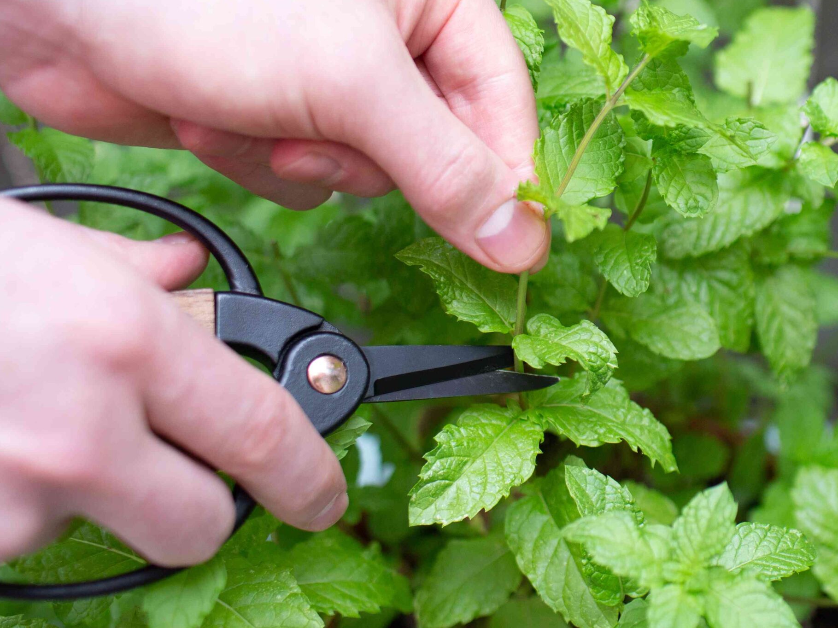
Along the camera's viewing axis, the green stem at pixel (598, 123) is 11.1 in out.
Measured from the camera, the farther of the shear blade at pixel (444, 371) and the point at (239, 457) is the shear blade at pixel (444, 371).
The depth at the green leaf at pixel (602, 418) is 11.9 in.
The black pruning shears at pixel (286, 358) lies at roughly 11.6 in from the camera.
Of the point at (179, 49) and the point at (79, 401), the one in front from the camera's view is the point at (79, 401).
The z-distance from the camera to the point at (349, 27) is 10.8 in.
